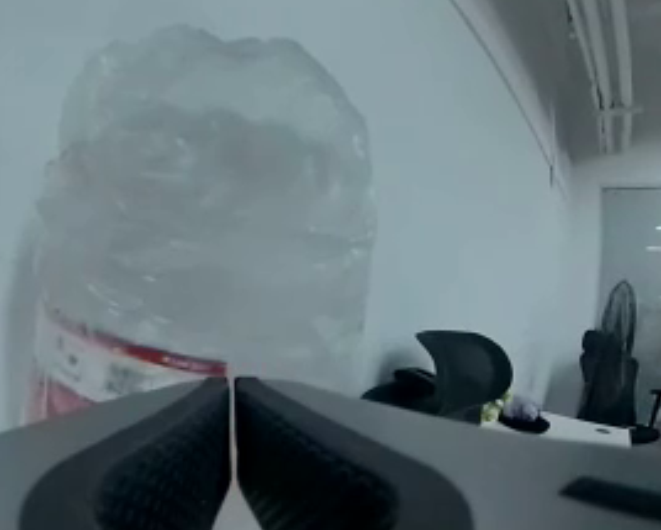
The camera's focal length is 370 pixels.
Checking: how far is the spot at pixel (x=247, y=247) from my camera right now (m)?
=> 0.188 m.
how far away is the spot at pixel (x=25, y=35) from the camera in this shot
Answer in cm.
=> 23.9 cm.
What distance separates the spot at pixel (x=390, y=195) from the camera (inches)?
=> 31.2 in.
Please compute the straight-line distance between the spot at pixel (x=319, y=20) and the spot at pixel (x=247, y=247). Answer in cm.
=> 57.3 cm.
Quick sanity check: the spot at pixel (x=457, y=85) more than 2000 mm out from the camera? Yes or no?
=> No.
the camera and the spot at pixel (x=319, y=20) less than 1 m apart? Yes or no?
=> Yes.
